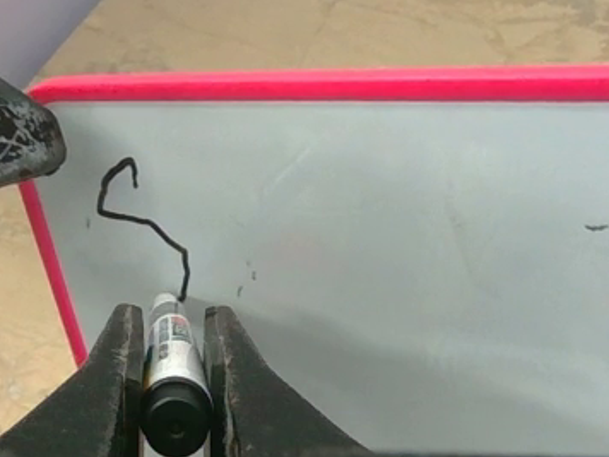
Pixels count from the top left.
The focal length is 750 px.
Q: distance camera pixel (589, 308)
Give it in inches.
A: ~6.9 in
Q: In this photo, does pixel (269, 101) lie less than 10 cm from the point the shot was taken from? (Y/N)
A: N
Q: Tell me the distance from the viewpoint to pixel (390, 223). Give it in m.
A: ~0.181 m
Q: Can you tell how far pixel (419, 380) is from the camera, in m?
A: ~0.203 m
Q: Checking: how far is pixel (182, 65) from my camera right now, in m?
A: ~0.599 m
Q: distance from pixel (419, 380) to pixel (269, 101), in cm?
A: ~8.6 cm
